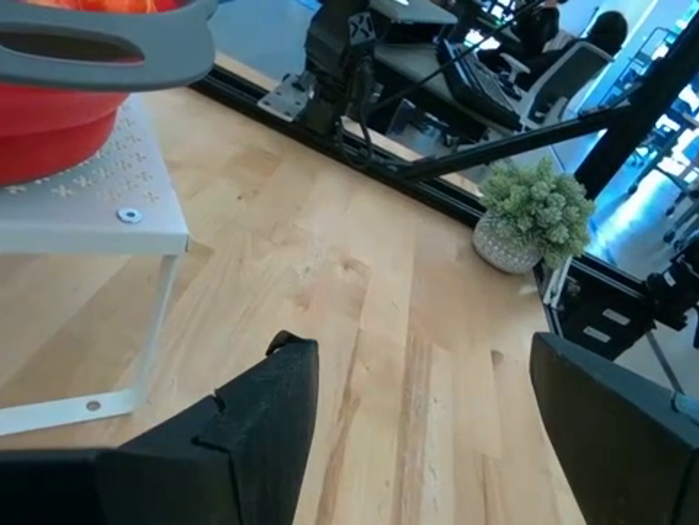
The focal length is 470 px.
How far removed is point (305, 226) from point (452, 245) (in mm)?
209

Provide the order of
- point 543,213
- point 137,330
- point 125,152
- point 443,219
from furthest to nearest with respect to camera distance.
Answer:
1. point 443,219
2. point 543,213
3. point 137,330
4. point 125,152

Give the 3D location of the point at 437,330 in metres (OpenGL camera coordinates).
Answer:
(0.087, -0.066, -0.458)

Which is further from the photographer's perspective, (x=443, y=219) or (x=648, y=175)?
(x=648, y=175)

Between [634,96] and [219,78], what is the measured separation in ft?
1.779

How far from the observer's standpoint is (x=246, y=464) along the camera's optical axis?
0.216ft

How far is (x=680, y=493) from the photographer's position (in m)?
0.057

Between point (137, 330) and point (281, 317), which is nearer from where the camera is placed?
point (137, 330)

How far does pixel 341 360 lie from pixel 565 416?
29.7 centimetres

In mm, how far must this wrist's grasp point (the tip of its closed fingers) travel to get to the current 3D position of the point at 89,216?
147

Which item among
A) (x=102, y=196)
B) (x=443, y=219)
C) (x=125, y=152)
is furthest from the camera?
(x=443, y=219)

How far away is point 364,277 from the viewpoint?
47.4 cm

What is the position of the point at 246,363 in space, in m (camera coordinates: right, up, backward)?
(-0.072, -0.072, -0.337)

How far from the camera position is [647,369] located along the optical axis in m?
2.359

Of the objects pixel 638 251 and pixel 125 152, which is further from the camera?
pixel 638 251

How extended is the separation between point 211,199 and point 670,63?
0.543 metres

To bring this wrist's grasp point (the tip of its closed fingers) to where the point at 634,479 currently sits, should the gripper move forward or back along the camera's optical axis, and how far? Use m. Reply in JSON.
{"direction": "back", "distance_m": 0.042}

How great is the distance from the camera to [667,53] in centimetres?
53.0

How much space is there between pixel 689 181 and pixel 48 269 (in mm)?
5206

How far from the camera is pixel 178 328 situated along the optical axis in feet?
1.105

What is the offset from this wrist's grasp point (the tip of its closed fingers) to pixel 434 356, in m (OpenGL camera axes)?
(0.061, -0.066, -0.318)

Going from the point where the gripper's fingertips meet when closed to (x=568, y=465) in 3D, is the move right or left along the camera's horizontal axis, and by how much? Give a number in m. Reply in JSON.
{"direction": "right", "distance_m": 0.025}

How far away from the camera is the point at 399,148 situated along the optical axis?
0.772 meters

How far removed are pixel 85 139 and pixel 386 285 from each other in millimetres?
333

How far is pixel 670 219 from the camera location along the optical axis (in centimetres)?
440.2

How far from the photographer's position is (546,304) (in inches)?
23.46

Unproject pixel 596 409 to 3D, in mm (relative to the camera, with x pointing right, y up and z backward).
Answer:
(41, -25, -76)
